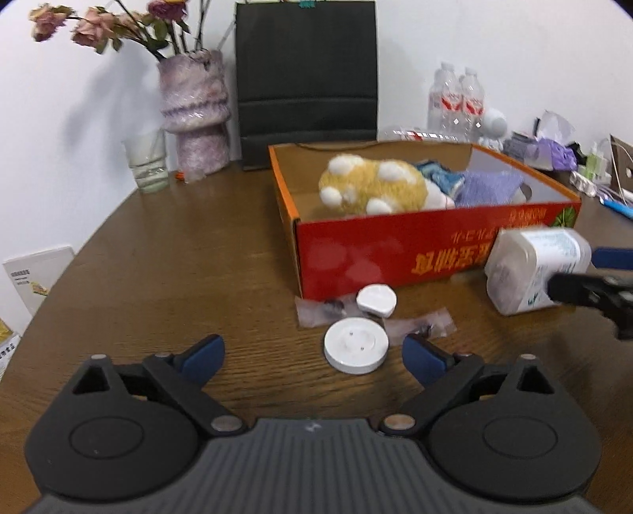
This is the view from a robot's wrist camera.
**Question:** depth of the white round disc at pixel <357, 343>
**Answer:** about 18.2 cm

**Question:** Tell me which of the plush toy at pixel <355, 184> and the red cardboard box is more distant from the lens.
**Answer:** the plush toy

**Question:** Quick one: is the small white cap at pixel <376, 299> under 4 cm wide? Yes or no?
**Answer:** yes

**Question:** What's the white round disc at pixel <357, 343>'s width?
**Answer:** about 4.1 cm

